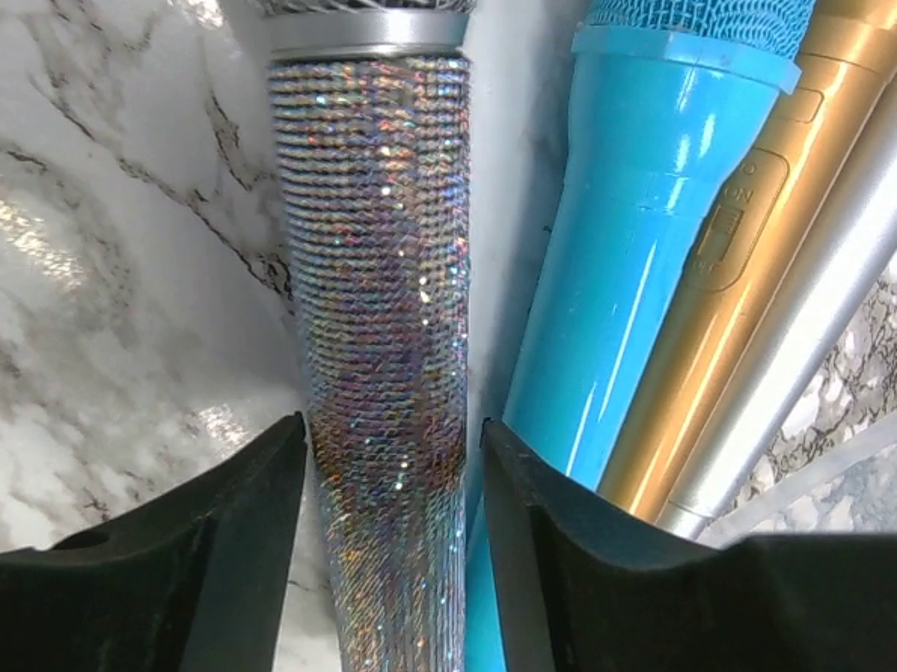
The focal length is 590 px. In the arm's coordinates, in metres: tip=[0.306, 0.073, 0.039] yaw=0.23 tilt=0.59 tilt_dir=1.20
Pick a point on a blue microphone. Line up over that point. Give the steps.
Blue microphone: at (642, 246)
Spot straight below the gripper: (393, 432)
Offset right in the image: about 0.057 m
Offset up in the image: about 0.045 m
Image right, in the arm's axes = (cos(yaw), sin(yaw)) = (cos(0.23), sin(0.23)) = (0.974, 0.228)
Image up, in the arm's axes = (-sin(yaw), cos(yaw)) = (-0.228, 0.974)
Move = offset right * image right + offset up * image up = 0.057 * (0.974, 0.228) + 0.045 * (-0.228, 0.974) = (0.045, 0.057) m
Goal = tip + move = (0.306, 0.073) + (0.045, 0.057) = (0.351, 0.130) m
Distance to move = sqrt(0.045^2 + 0.057^2) = 0.073 m
Already lined up (within 0.02 m)? 0.073 >= 0.02, so no
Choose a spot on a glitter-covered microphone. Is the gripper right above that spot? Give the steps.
Glitter-covered microphone: at (377, 366)
Spot straight below the gripper: (393, 432)
Offset right in the image: about -0.008 m
Offset up in the image: about 0.024 m
Image right, in the arm's axes = (cos(yaw), sin(yaw)) = (cos(0.23), sin(0.23)) = (0.974, 0.228)
Image up, in the arm's axes = (-sin(yaw), cos(yaw)) = (-0.228, 0.974)
Move = offset right * image right + offset up * image up = -0.008 * (0.974, 0.228) + 0.024 * (-0.228, 0.974) = (-0.013, 0.022) m
Goal = tip + move = (0.306, 0.073) + (-0.013, 0.022) = (0.293, 0.095) m
Distance to move = sqrt((-0.013)^2 + 0.022^2) = 0.026 m
Lined up (within 0.02 m)? 0.026 >= 0.02, so no
